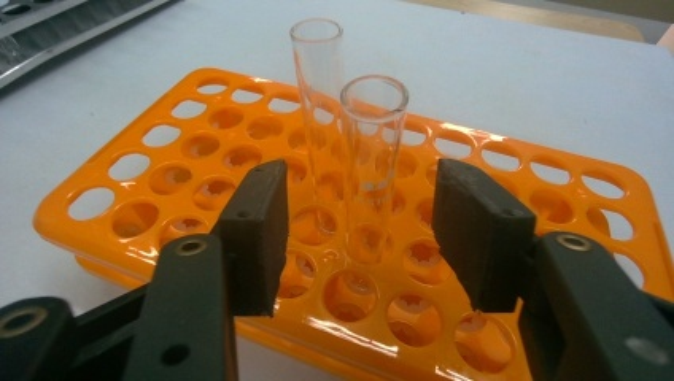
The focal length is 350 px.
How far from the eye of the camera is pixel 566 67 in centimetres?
30.5

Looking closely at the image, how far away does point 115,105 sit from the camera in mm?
257

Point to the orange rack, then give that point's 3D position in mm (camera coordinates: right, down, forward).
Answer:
(161, 134), at (-89, -28, 174)

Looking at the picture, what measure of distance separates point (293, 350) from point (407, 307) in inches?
1.82

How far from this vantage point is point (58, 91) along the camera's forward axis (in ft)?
0.873

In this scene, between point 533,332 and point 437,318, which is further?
point 437,318

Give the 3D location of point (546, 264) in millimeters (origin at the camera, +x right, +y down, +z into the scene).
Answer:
(41, 14, 67)

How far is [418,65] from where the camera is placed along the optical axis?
0.302 m

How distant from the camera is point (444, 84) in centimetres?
28.4

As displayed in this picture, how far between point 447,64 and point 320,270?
25.1 cm

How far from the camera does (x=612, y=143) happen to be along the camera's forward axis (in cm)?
24.1

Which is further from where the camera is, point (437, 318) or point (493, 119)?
point (493, 119)

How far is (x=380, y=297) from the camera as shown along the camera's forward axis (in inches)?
4.61

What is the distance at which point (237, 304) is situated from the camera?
7.7 centimetres

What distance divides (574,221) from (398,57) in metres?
0.218

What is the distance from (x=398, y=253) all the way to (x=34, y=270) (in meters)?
0.181

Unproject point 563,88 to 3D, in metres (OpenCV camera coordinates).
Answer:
(0.188, -0.085, 0.285)

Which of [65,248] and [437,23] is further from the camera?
[437,23]
